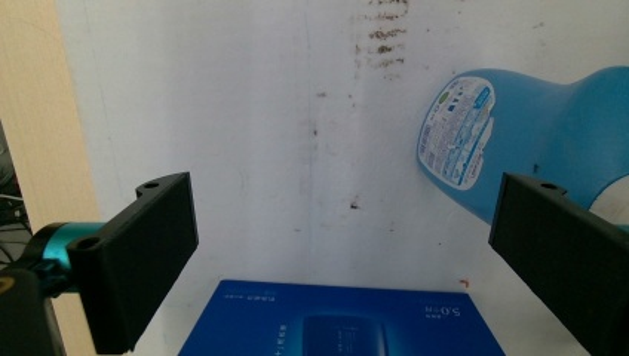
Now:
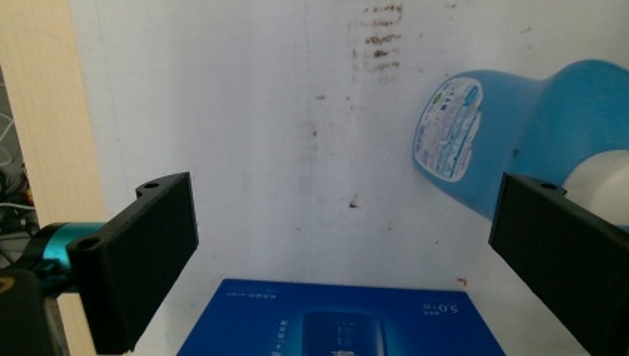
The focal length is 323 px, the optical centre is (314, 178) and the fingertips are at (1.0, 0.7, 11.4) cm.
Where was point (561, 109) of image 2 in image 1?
[587, 122]
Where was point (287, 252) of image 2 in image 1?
[286, 254]
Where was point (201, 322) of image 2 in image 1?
[199, 324]
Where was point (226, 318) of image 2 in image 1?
[224, 321]
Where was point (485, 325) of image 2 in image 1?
[487, 328]
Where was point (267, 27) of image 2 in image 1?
[266, 20]
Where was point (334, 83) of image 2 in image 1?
[336, 80]
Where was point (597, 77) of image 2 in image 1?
[625, 88]
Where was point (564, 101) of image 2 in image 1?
[591, 113]
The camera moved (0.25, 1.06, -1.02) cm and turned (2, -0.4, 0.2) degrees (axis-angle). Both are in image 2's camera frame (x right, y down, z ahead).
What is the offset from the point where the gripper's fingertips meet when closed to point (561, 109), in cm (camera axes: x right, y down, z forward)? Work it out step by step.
Match in image 1: (587, 122)
Lens distortion: small
Corrected for the turn = (587, 122) rotated by (-2, 0.4, -0.2) degrees = (589, 132)
Disparity in x = 589 - 561 = 28 px
Pixels from centre = 589 - 314 = 275 px
Depth = (focal length × move right - pixels from centre × move ahead) / disparity = (323 × 0.25 - 275 × (-1.02)) / 28 = (80.75 - (-280.5)) / 28 = 361.25 / 28 = 12.9 cm
Right of the camera = (x - centre x) × depth / focal length = (561 - 314) × 12.9 / 323 = 9.9 cm
Down from the camera = (y - centre y) × depth / focal length = (109 - 178) × 12.9 / 323 = -2.8 cm
From the fingertips = (right, down, depth) - fingertips = (9.9, -2.8, 12.9) - (1.0, 0.7, 11.4) = (8.9, -3.5, 1.5) cm
Between the fingers? no
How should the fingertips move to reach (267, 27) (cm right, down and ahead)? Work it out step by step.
Match in image 1: (266, 20)
Lens distortion: small
Corrected for the turn = (266, 20) rotated by (-2, 0.4, -0.2) degrees = (269, 34)
Disparity in y = 34 - 27 = 7 px, too small to triangulate
Depth ≈ 27.0 cm
Right of the camera = (x - centre x) × depth / focal length = (267 - 314) × 27.0 / 323 = -3.9 cm
Down from the camera = (y - centre y) × depth / focal length = (27 - 178) × 27.0 / 323 = -12.6 cm
From the fingertips = (right, down, depth) - fingertips = (-3.9, -12.6, 27.0) - (1.0, 0.7, 11.4) = (-4.9, -13.3, 15.6) cm
Between the fingers? no
